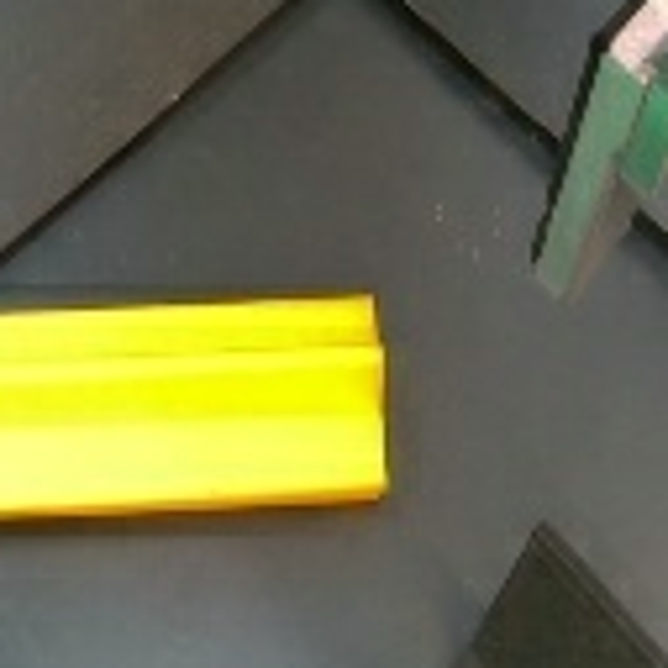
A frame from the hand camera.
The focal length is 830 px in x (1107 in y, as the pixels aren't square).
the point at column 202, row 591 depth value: 11.4 in
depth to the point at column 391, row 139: 14.3 in
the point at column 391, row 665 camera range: 11.0 in
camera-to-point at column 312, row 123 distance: 14.4 in
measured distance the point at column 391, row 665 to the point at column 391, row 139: 6.6 in
